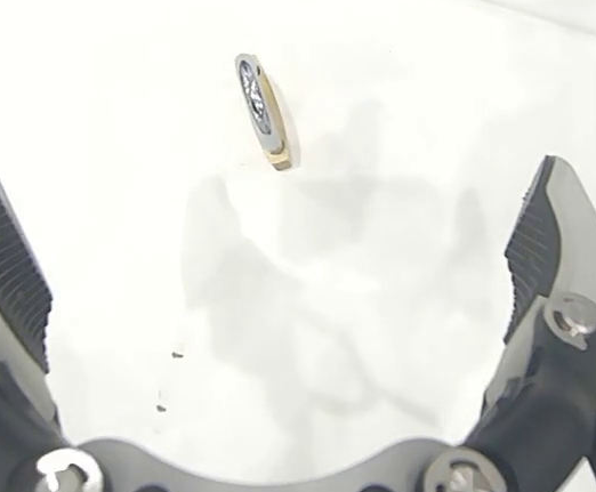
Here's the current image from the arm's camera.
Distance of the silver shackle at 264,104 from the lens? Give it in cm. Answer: 18.2 centimetres
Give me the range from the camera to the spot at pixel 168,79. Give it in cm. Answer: 24.0 centimetres
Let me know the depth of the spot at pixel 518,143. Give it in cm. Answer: 23.7 centimetres
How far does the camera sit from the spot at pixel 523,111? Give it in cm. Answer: 23.6 centimetres
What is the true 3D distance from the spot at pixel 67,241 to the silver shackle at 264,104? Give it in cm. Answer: 12.3 centimetres
